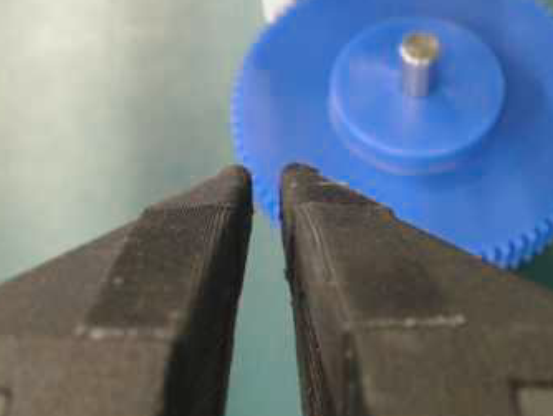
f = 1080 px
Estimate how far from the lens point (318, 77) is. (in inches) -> Approximately 14in.
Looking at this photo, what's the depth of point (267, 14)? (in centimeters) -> Approximately 42cm.
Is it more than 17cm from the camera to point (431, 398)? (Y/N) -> N.
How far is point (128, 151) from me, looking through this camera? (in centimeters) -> Approximately 41cm.
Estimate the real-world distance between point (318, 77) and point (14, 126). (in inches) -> Approximately 5in.
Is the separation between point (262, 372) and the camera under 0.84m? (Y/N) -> Y.
